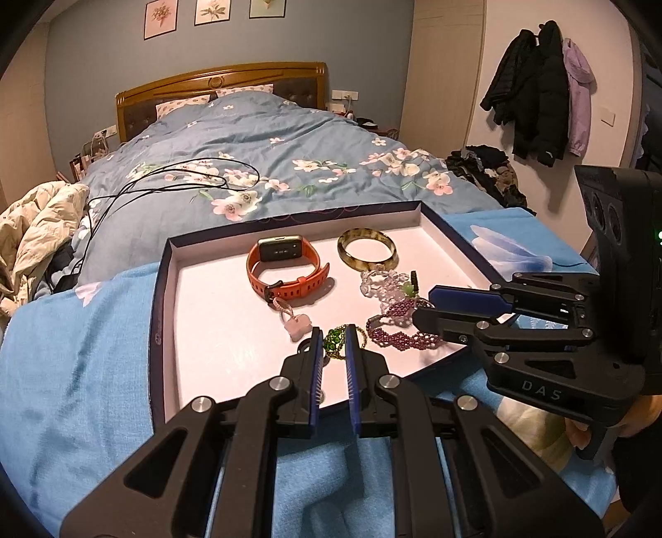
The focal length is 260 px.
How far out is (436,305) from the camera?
170 millimetres

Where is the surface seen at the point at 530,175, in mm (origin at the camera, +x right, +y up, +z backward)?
(1256, 584, -1170)

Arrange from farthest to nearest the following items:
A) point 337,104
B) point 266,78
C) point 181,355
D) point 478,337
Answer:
1. point 337,104
2. point 266,78
3. point 181,355
4. point 478,337

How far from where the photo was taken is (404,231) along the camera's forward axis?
0.987ft

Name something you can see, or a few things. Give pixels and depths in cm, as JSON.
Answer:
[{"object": "bed", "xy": [256, 136], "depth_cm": 94.2}]

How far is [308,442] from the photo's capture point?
129 millimetres

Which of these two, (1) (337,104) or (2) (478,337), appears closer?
(2) (478,337)

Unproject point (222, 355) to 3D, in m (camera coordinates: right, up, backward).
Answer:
(-0.080, -0.064, -0.166)

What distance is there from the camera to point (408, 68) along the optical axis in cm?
186.9

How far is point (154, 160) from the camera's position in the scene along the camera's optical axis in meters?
0.60

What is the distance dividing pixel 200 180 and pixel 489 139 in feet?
6.00

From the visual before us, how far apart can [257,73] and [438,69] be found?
150.9 centimetres

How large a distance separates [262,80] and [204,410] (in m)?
2.22

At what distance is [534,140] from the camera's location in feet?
3.11

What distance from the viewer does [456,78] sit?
4.693 feet

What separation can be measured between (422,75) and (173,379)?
2624 mm

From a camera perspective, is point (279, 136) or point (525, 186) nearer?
point (279, 136)

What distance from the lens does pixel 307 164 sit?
0.78 m
